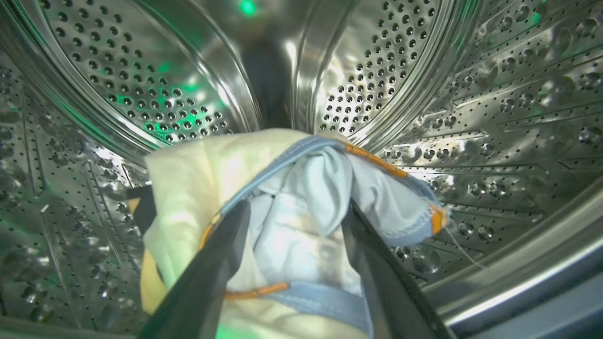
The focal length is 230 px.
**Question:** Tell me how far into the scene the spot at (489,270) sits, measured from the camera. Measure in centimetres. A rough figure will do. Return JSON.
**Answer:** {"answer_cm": 13}

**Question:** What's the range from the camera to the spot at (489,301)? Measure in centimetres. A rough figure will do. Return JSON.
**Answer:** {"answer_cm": 12}

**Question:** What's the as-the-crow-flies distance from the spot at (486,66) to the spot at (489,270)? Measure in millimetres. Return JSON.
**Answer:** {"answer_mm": 213}

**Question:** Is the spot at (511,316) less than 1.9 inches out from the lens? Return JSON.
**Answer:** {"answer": false}

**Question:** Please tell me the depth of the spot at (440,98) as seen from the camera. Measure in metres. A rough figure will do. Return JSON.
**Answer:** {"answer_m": 0.28}

